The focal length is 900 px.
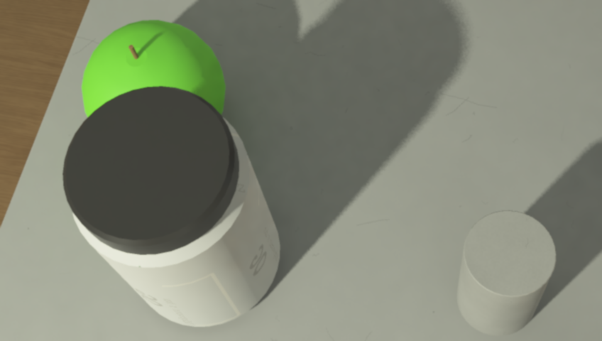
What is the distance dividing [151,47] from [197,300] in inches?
5.33

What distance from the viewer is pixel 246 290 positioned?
0.453 metres

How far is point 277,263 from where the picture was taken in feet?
1.587

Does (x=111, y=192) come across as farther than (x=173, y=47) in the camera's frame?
No

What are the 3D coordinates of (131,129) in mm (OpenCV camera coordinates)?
(-73, -18, 390)

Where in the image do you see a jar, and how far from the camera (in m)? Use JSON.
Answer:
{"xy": [173, 204], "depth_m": 0.373}

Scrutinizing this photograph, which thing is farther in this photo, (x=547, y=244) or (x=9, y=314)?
(x=9, y=314)

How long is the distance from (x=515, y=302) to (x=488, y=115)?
0.463 feet

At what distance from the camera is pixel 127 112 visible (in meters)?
0.394

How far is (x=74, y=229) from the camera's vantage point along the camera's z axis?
51.4cm

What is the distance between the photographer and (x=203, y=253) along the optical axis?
1.269ft

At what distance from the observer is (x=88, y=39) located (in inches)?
22.31

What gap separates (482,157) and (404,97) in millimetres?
58

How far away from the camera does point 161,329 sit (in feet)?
1.587

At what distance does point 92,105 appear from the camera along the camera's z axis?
47.8 centimetres

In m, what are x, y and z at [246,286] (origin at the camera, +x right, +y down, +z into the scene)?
(-0.027, 0.058, 0.449)

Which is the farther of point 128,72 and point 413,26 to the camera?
point 413,26

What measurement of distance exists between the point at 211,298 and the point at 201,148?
8.9 centimetres
